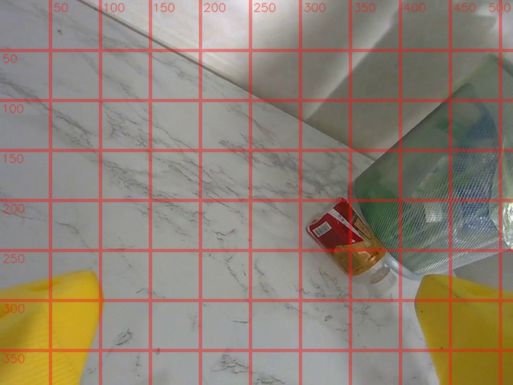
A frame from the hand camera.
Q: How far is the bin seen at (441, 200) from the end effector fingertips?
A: 41.6cm
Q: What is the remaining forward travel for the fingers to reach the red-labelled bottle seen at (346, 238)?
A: 24.8cm
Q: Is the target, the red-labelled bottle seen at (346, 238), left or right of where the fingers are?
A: right
